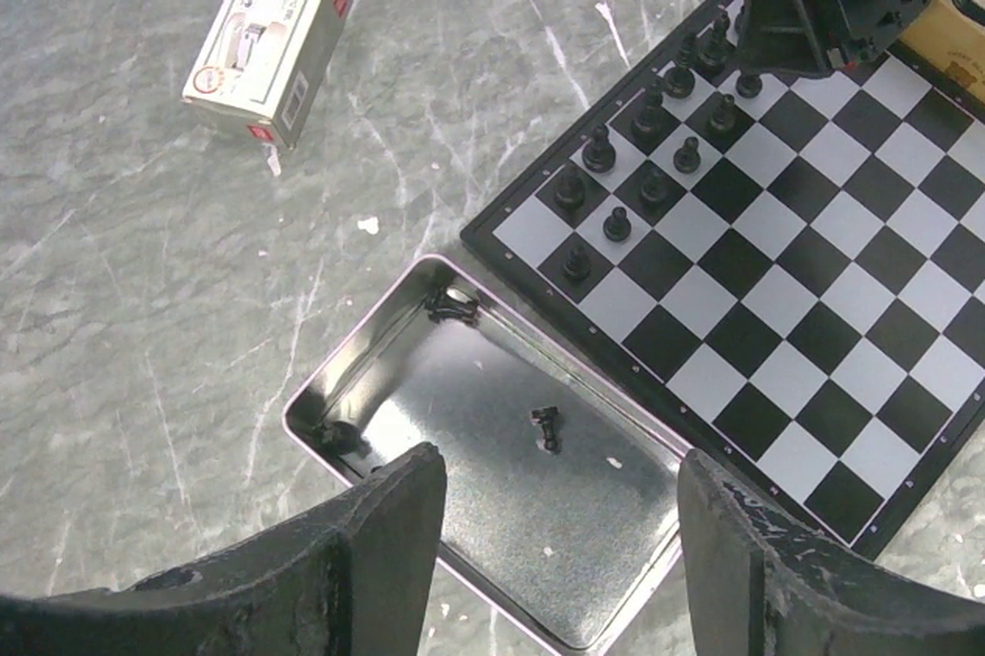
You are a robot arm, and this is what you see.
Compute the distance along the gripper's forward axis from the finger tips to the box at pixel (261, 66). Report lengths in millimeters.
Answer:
294
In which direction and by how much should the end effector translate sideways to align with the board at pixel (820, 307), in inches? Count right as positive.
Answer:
+5.3
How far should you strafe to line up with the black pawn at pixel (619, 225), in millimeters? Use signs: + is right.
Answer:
+22
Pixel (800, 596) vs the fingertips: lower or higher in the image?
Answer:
lower
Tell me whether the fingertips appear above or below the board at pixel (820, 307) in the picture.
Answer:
below
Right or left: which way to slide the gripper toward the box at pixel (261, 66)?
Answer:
left
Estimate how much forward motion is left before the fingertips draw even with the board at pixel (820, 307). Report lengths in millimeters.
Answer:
188
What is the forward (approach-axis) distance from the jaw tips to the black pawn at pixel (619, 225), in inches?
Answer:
8.8
